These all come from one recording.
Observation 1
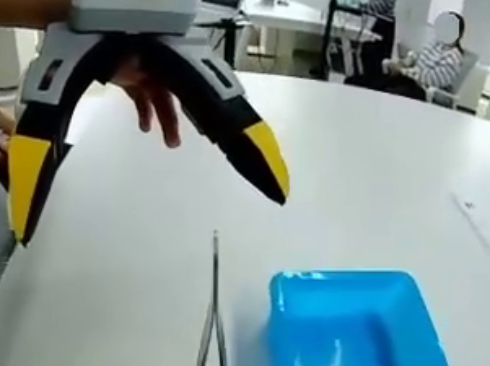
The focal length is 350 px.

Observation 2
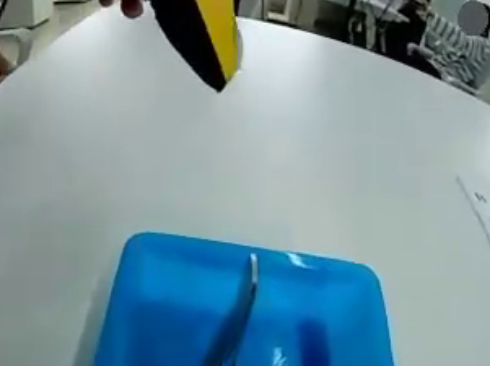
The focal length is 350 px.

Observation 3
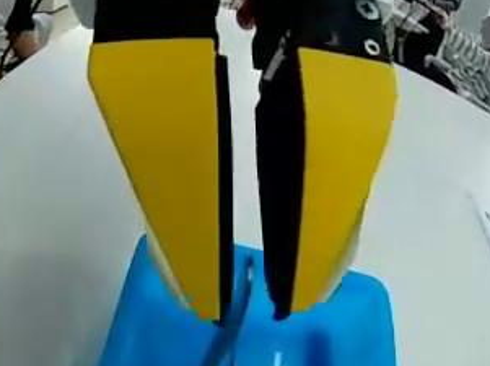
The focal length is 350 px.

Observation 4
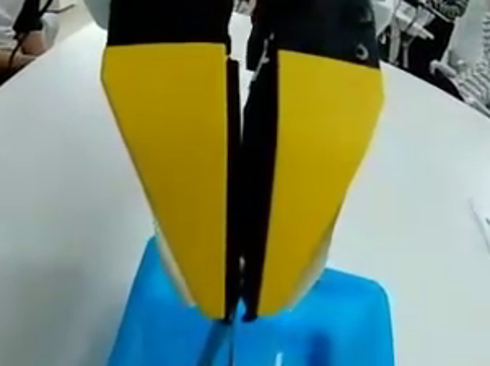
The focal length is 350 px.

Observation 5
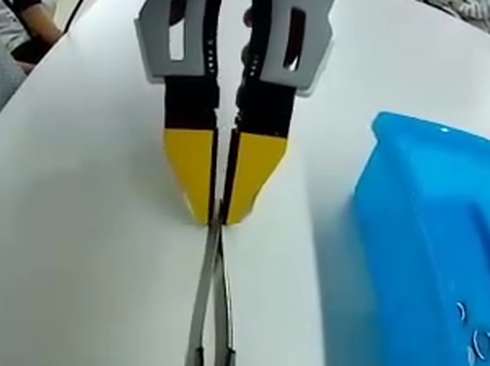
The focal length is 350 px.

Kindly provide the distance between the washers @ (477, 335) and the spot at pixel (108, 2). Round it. Roughly 49 centimeters
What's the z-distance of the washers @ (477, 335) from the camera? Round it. Roughly 14 centimeters
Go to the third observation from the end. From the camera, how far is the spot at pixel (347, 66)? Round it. Roughly 6 centimeters
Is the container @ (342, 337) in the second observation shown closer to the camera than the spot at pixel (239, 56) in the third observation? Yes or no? Yes
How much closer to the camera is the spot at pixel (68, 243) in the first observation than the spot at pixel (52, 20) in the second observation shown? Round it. 246 centimeters
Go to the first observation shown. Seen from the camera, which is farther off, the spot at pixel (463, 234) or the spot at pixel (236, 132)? The spot at pixel (463, 234)
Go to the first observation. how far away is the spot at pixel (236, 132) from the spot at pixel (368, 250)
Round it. Roughly 22 centimeters
